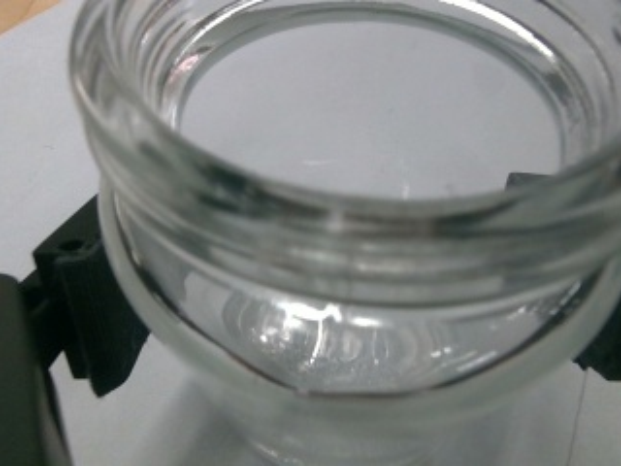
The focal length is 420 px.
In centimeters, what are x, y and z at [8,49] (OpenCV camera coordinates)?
(-15.7, -9.6, 21.9)

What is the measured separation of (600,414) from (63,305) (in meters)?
0.135

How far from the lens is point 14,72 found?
0.680ft

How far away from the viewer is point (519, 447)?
4.33 inches

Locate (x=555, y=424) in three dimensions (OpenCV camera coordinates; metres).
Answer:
(0.067, 0.052, 0.113)

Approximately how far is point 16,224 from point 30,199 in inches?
0.47

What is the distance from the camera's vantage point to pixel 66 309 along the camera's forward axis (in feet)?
0.237

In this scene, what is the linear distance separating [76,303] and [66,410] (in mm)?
65

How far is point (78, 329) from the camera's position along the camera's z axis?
0.073m

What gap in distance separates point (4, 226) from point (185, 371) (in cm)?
9.2

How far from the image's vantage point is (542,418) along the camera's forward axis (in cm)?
11.4

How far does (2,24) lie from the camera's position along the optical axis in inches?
10.83

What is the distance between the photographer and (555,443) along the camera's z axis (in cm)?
11.0

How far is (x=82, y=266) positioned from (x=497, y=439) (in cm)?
10.9

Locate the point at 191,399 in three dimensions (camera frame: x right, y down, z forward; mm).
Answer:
(-34, 47, 118)

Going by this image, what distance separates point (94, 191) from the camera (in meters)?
0.162

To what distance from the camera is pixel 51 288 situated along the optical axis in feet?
0.237
